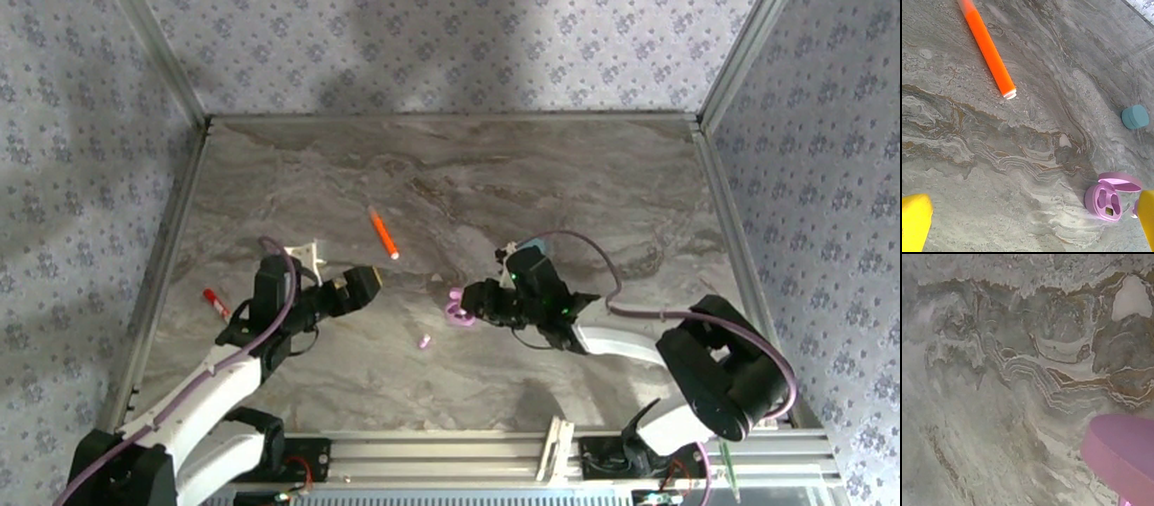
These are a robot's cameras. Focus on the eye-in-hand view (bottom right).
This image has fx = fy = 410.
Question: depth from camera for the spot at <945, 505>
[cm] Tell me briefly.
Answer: The spot at <945, 505> is at a depth of 30.6 centimetres.

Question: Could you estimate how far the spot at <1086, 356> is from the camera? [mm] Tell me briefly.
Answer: The z-distance from the camera to the spot at <1086, 356> is 183 millimetres.

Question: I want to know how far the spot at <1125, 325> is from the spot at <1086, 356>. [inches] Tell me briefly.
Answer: The distance separating the spot at <1125, 325> and the spot at <1086, 356> is roughly 1.0 inches.

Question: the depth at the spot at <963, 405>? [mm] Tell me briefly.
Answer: The camera is separated from the spot at <963, 405> by 287 millimetres.

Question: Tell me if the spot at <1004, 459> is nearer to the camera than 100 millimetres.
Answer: no

